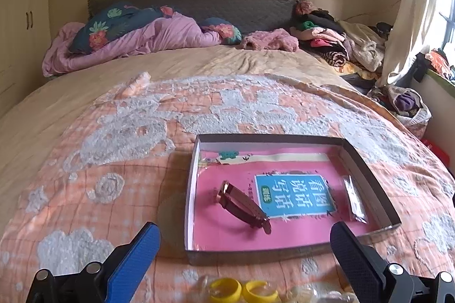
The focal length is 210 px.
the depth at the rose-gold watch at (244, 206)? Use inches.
Close to 10.7 in.
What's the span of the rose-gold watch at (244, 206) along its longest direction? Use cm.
I'd put the rose-gold watch at (244, 206) at 8.3 cm.
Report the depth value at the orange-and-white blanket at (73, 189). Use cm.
The camera is 27.8 cm from the orange-and-white blanket at (73, 189).
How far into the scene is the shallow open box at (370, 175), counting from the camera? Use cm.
About 32.7 cm from the camera.
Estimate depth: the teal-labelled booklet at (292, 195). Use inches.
12.6 in, roughly.
